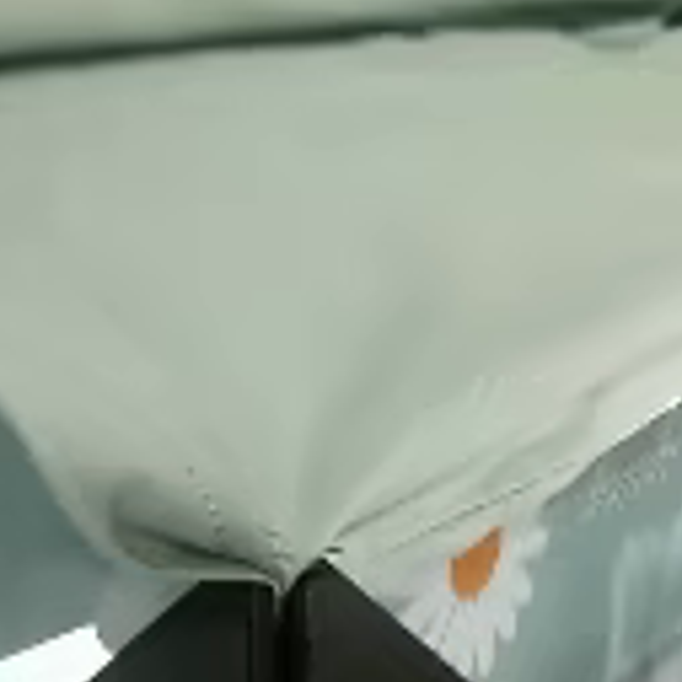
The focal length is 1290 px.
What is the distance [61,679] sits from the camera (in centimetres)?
33.2

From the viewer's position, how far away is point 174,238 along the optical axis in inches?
13.33

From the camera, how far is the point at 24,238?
1.001ft

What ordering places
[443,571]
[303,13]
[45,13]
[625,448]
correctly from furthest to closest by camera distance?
[625,448] > [443,571] > [303,13] > [45,13]

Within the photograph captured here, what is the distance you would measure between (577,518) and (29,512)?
0.317 metres

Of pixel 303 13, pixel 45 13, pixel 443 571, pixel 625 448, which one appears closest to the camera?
pixel 45 13

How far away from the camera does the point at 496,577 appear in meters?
0.520

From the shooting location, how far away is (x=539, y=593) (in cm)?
55.4

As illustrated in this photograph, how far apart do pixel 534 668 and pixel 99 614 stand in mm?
276

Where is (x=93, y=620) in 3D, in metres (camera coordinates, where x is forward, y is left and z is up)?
(0.338, 0.065, -0.074)

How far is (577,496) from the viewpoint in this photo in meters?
0.570

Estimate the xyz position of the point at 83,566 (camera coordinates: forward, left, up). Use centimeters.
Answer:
(33.1, 6.7, -5.9)

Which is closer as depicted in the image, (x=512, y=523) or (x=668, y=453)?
(x=512, y=523)

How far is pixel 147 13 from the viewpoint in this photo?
1.062ft

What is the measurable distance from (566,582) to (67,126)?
34.7cm

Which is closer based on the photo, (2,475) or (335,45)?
(2,475)

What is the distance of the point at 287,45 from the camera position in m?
0.370

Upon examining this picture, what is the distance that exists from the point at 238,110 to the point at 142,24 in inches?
1.60

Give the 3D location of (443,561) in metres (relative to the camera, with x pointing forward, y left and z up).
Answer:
(0.483, -0.038, -0.083)

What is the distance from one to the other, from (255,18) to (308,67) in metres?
0.027

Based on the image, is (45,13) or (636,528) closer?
(45,13)

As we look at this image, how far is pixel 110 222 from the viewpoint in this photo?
1.063 ft
